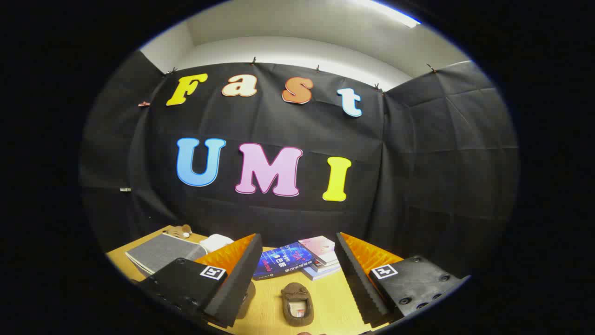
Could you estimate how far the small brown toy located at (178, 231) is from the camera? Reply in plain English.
The distance between the lens and the small brown toy located at (178, 231) is 23.4in.

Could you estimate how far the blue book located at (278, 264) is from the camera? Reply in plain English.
The distance between the lens and the blue book located at (278, 264) is 19.5in.

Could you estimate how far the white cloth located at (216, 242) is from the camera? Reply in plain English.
The distance between the lens and the white cloth located at (216, 242) is 20.3in.

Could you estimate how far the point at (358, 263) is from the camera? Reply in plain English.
The distance between the lens and the point at (358, 263) is 3.2in.

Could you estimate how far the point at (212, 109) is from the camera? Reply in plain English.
The distance between the lens and the point at (212, 109) is 29.6in.

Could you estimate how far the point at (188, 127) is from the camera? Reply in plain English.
The distance between the lens and the point at (188, 127) is 28.3in.

